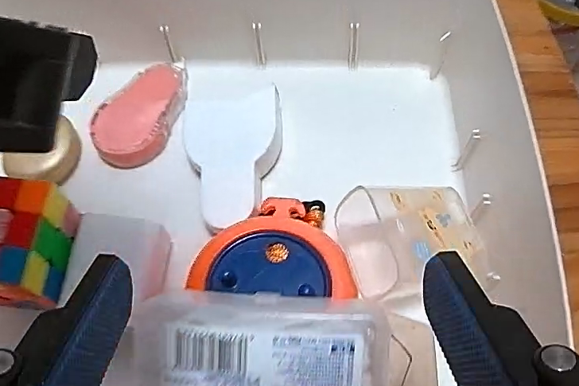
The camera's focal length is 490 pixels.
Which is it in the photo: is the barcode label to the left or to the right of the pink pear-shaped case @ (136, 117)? Right.
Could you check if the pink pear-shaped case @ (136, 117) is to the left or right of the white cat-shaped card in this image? Left.
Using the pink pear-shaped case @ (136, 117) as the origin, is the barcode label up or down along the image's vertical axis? Down.
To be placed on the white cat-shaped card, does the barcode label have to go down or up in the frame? Up.
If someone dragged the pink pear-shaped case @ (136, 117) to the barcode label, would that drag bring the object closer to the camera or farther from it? Closer.
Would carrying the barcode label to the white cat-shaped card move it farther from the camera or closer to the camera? Farther.
